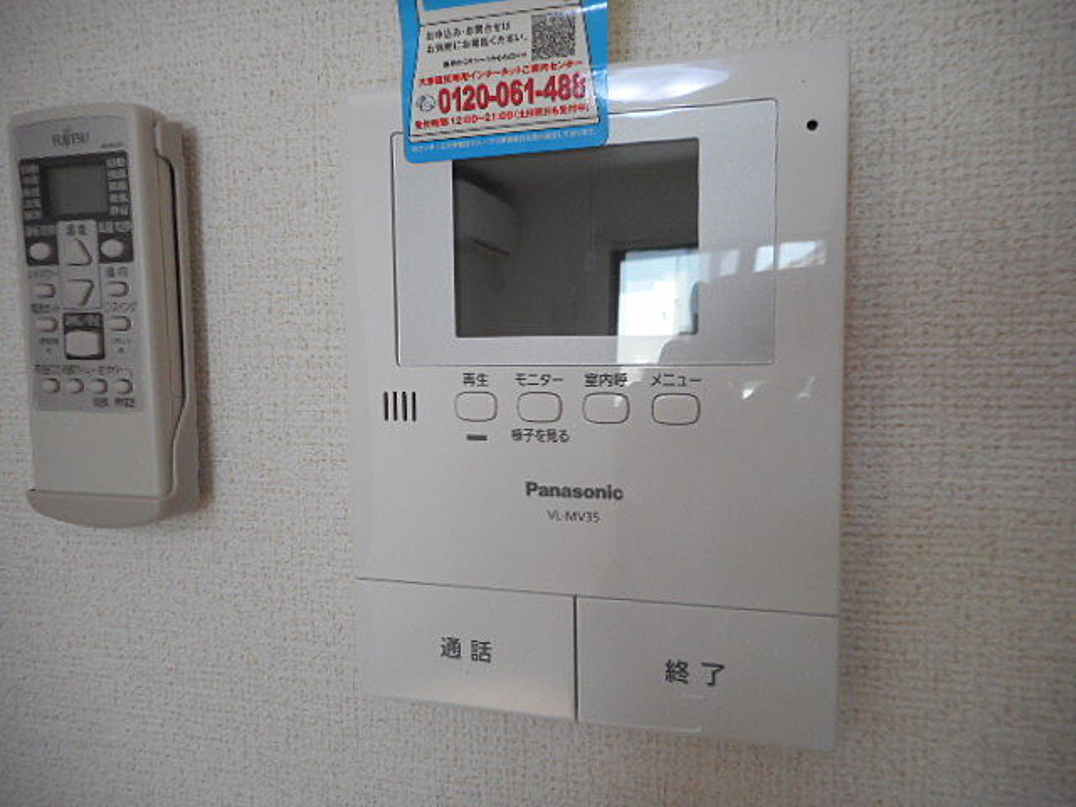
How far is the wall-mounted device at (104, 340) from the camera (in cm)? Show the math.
Edges: (96, 103), (117, 527)
Actual span: about 14.6 cm
Span in pixels = sqrt((117 - 96)^2 + (527 - 103)^2) = 425 px
Focal length: about 780 px
Distance = focal length * actual span / span in pixels = 780 * 14.6 / 425 = 26.8 cm
